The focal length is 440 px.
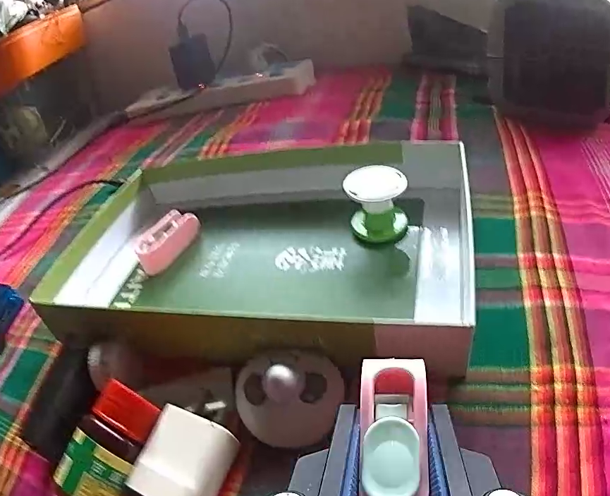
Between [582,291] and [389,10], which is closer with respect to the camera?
[582,291]

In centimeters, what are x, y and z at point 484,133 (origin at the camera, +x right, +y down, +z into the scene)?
(14.9, -10.3, 34.3)

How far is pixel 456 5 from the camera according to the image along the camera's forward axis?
1.537ft

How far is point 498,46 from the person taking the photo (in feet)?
1.073

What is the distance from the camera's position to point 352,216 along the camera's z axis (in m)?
0.271

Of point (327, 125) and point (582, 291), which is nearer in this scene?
point (582, 291)

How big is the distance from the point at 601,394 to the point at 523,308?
2.31 inches

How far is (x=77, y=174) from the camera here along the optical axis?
0.480 meters

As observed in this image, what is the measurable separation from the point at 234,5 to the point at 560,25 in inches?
17.24

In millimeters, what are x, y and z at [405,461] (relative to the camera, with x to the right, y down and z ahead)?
(24, 53, 96)

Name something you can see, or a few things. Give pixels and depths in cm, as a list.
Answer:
- dark speaker (553, 52): 30.1 cm
- pink clip (167, 240): 27.2 cm
- white charger plug (183, 465): 14.5 cm
- round grey fan (289, 398): 16.0 cm
- red-capped brown bottle (106, 451): 14.4 cm
- green-and-white spool (377, 207): 23.9 cm

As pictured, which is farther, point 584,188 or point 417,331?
point 584,188

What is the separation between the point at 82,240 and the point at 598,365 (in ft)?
1.016

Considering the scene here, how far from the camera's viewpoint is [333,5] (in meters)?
0.519

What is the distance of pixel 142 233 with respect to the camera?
318 mm

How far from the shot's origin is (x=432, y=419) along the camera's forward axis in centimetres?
10.3

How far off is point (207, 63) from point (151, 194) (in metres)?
0.288

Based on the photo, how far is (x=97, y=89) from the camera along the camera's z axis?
0.680 metres
